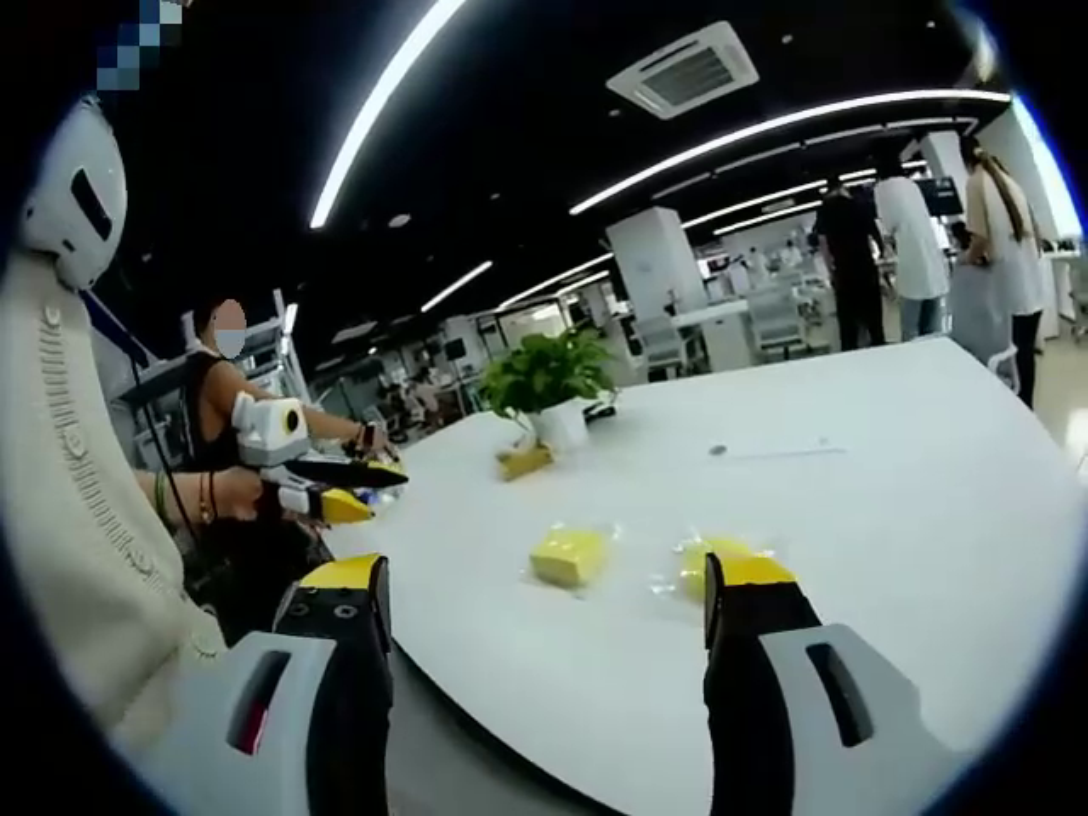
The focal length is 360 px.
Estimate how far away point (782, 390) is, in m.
0.784
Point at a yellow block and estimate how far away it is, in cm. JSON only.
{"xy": [568, 560], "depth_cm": 42.9}
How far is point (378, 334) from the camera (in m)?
5.574
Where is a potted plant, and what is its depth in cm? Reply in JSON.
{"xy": [538, 381], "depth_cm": 85.5}
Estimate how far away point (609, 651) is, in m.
0.303
